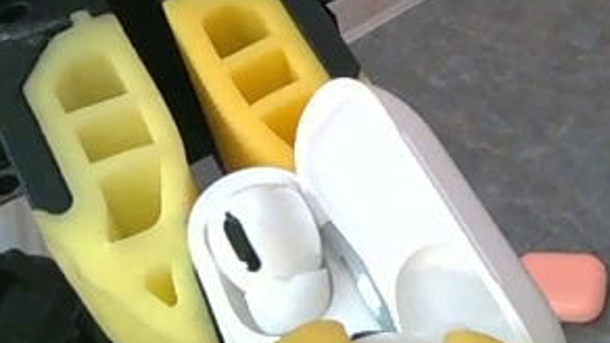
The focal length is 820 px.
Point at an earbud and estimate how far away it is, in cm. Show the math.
Pixel: (262, 235)
Opposite edges: (228, 279), (318, 234)
Apparent size = sqrt((318 - 228)**2 + (279 - 234)**2) = 101 px
Actual size ~ 1.4 cm
Distance from the camera = focal length * actual size / apparent size = 820 * 1.4 / 101 = 11.4 cm
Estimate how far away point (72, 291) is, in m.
0.516
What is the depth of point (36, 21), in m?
0.148
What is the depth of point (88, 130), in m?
0.136
